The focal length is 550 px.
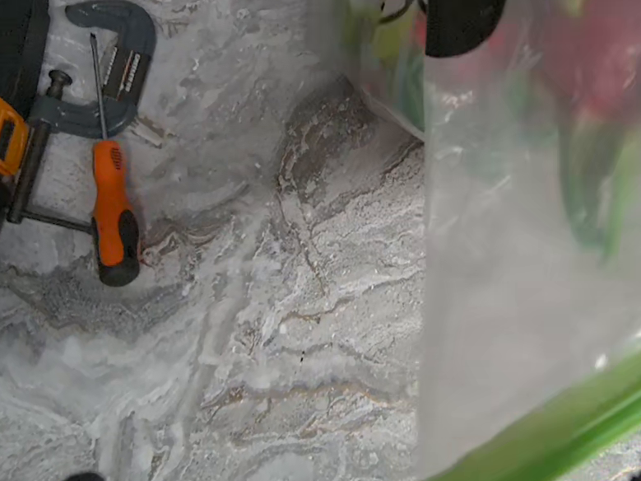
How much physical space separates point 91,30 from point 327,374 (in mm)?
274

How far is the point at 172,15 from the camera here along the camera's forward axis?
1.304 ft

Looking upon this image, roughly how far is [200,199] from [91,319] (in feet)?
0.303

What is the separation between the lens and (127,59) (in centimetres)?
38.1

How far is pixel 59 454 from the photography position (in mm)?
339

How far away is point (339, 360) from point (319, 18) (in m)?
0.223

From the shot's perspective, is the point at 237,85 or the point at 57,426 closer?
the point at 57,426

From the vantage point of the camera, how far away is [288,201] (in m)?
0.362

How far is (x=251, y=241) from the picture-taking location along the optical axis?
358mm

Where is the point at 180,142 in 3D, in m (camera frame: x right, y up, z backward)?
(-0.091, 0.063, -0.375)

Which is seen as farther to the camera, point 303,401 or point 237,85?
point 237,85

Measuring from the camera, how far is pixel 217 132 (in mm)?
375

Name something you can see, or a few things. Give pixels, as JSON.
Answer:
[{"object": "fruit", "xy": [621, 44]}]

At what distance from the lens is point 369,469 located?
1.066ft

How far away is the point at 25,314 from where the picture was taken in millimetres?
358

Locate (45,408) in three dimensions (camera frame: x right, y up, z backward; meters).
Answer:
(-0.156, -0.089, -0.345)

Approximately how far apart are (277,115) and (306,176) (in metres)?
0.046
